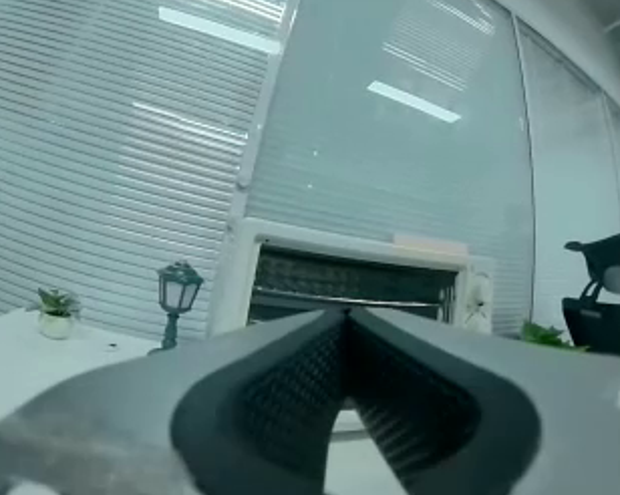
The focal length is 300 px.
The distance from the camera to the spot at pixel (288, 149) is 70 cm.
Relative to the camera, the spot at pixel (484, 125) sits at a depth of 90 cm.
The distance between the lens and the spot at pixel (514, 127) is 96 cm.
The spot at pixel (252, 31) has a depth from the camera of 65 cm.
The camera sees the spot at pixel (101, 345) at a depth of 53 cm.
